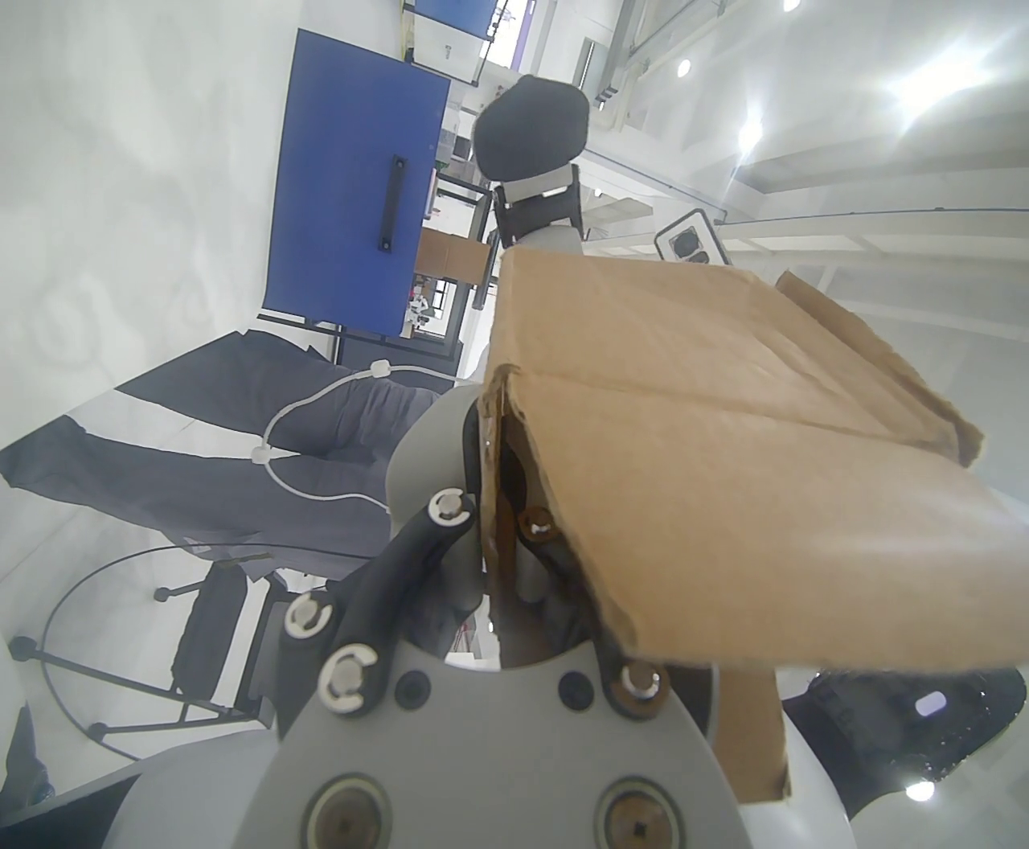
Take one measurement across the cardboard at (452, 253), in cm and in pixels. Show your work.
Actual size ~ 8.5 cm
Edge pixels: (446, 279), (457, 236)
Size in the image = sqrt((457 - 446)**2 + (279 - 236)**2) = 44 px
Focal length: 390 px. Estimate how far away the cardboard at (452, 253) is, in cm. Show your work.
Depth = focal length * actual size / size in the image = 390 * 8.5 / 44 = 75.3 cm
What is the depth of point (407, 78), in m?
0.54
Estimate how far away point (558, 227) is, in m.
0.22
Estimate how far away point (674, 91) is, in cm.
527.5
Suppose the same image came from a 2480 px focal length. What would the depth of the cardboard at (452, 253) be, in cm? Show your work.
Depth = focal length * actual size / size in the image = 2480 * 8.5 / 44 = 479.1 cm
